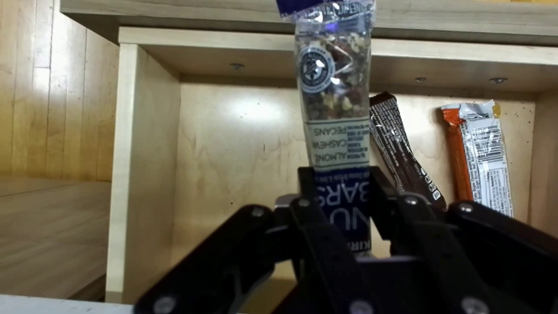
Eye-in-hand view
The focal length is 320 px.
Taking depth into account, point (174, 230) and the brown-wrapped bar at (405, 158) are 23.1 cm apart.
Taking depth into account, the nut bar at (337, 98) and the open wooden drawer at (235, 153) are 18.6 cm apart.
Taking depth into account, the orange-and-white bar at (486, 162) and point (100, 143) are 108.3 cm apart.
